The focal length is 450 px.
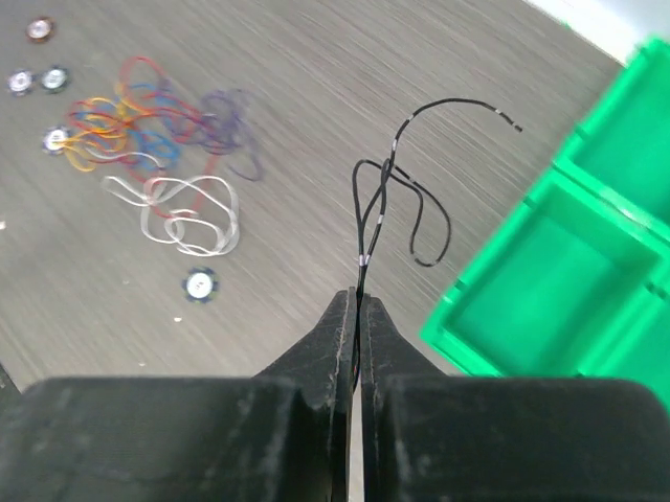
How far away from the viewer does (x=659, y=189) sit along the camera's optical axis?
405mm

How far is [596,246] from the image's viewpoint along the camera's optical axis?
40.4 centimetres

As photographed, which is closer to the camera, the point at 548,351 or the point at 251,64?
the point at 548,351

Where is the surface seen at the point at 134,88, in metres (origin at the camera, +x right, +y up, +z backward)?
(-0.249, 0.203, -0.580)

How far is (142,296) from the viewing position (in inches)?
20.56

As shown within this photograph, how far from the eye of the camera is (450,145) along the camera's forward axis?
467mm

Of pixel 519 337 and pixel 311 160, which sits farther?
pixel 311 160

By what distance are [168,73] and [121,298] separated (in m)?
0.279

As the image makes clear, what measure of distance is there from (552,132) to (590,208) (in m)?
0.130

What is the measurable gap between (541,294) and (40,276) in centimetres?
56.5

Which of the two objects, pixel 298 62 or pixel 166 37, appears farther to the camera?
pixel 166 37

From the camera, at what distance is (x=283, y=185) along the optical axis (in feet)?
1.658

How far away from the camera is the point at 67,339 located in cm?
53.5

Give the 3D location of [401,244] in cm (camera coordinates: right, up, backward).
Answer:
(6.9, 0.7, -46.1)

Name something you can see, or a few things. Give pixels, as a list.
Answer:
- black cable (381, 178)

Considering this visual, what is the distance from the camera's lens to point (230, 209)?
1.688ft

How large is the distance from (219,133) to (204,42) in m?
0.126

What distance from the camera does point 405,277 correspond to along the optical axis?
45.3 centimetres
